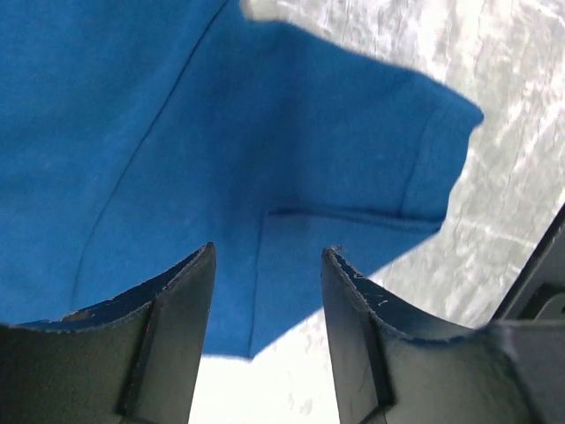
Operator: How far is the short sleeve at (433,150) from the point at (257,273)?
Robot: 112 millimeters
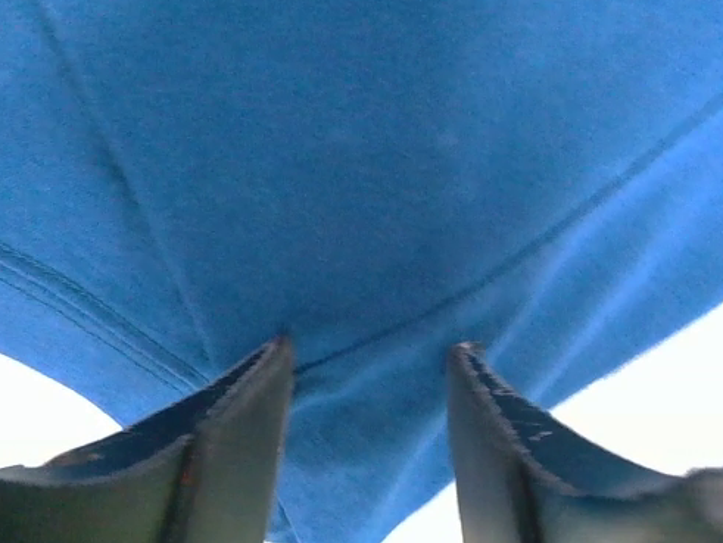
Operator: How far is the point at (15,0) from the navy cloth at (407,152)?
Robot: 77 millimeters
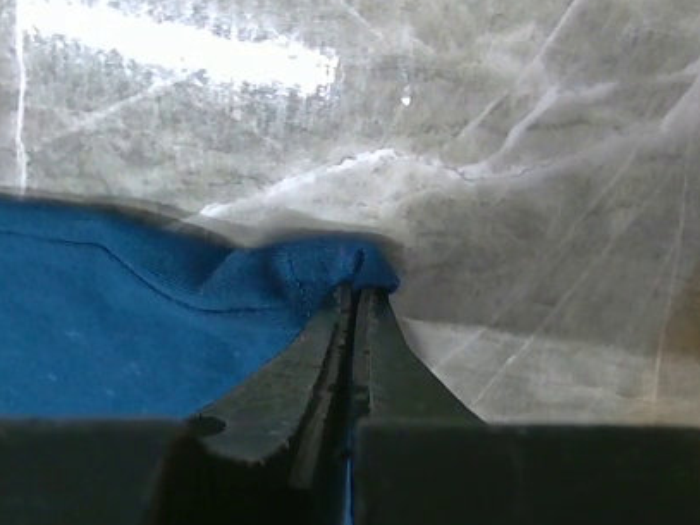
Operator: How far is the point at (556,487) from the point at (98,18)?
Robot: 127 millimeters
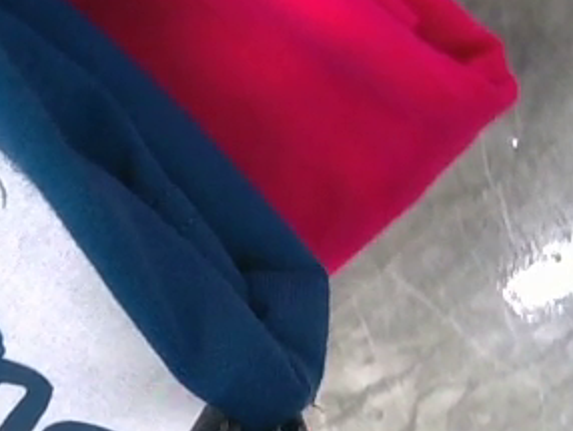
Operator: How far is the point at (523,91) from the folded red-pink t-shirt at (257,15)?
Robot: 79 millimeters
